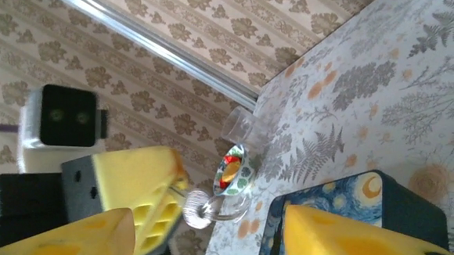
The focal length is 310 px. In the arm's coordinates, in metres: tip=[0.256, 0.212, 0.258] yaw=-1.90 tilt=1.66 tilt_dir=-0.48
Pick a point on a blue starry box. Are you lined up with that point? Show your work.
Blue starry box: pixel (344, 210)
Going straight down, the gripper lands: below the image
Offset right in the image ~ -0.026 m
Offset up in the image ~ 0.163 m
Image right, in the arm's axes = (cos(yaw), sin(yaw)) = (cos(-1.90), sin(-1.90)) = (-0.323, -0.946)
Image up, in the arm's axes = (-sin(yaw), cos(yaw)) = (0.946, -0.323)
Move = offset right * image right + offset up * image up = -0.026 * (-0.323, -0.946) + 0.163 * (0.946, -0.323) = (0.163, -0.028) m
New position = tip + move = (0.256, 0.212) + (0.163, -0.028) = (0.419, 0.184) m
Distance to move = sqrt(0.163**2 + (-0.028)**2) = 0.165 m
Lined up (within 0.02 m)? 0.165 >= 0.02, so no
